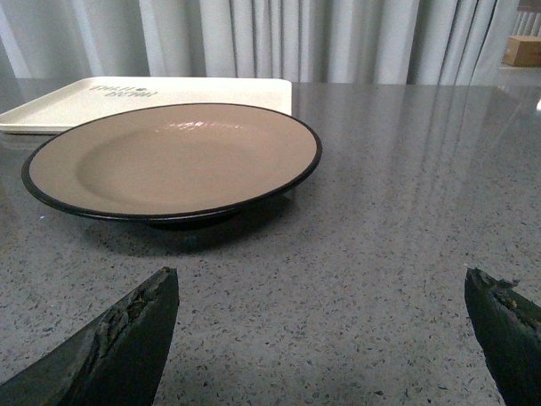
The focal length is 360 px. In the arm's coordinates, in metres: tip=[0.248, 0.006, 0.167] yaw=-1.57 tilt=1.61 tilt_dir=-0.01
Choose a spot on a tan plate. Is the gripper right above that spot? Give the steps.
Tan plate: pixel (173, 163)
Where the gripper would land: below the image
Gap right in the image ≈ -0.110 m
Gap up in the image ≈ 0.220 m
Image right, in the arm's axes = (cos(yaw), sin(yaw)) = (cos(-1.57), sin(-1.57)) = (0.001, -1.000)
Image up, in the arm's axes = (-sin(yaw), cos(yaw)) = (1.000, 0.001)
Move = gap right · image right + gap up · image up = -0.110 · (0.001, -1.000) + 0.220 · (1.000, 0.001) = (0.220, 0.110) m
Target = tip + move = (0.248, 0.006) + (0.220, 0.110) = (0.468, 0.116) m
Length of the move = √(0.220² + 0.110²) = 0.246 m
Lined up (within 0.02 m)? 0.246 ≥ 0.02, so no
